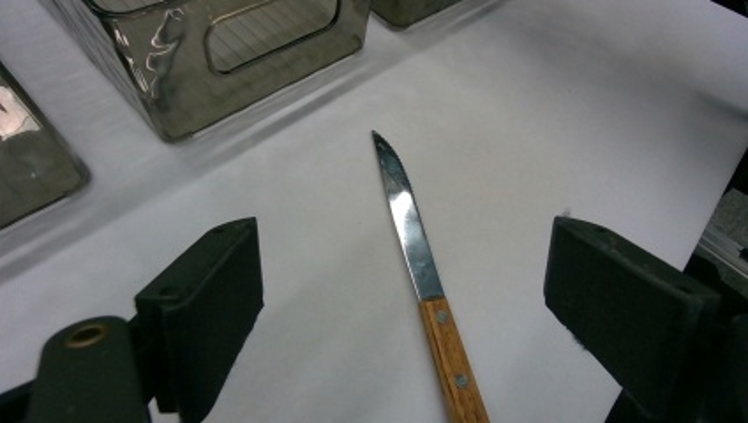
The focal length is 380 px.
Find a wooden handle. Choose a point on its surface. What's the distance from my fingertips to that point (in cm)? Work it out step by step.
Where the fingertips would meet: at (406, 237), depth ≈ 11.4 cm
Wooden handle: at (461, 392), depth ≈ 15.5 cm
Forward = object depth − fingertip depth = 15.5 − 11.4 = 4.1 cm
Right of the fingertips ≈ 2.6 cm
Down from the fingertips ≈ 6.6 cm
Total distance = √(forward² + right² + down²) = √(4.1² + 2.6² + 6.6²) = 8.2 cm
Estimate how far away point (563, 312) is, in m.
0.09
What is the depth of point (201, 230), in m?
0.19
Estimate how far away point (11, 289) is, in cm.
16.0
